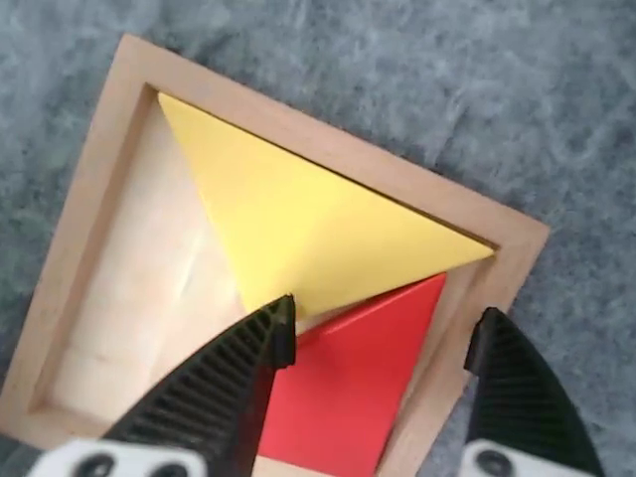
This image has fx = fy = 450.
Looking through the camera, point (41, 87) is about 5.0 in away.
Point (432, 207) has a depth from the camera of 4.8 in.
Measured in 3D, the distance from point (328, 435) to point (432, 207) is 2.8 in.
In camera coordinates, point (376, 192) has a depth of 4.8 in.
Point (328, 435) lies at roughly 5.1 in from the camera.
The actual distance between point (67, 310) and point (376, 192) is close to 3.9 in.
The estimated distance from point (19, 275) to point (530, 173) is 6.0 in.
The camera sees point (19, 275) at a depth of 5.4 in.
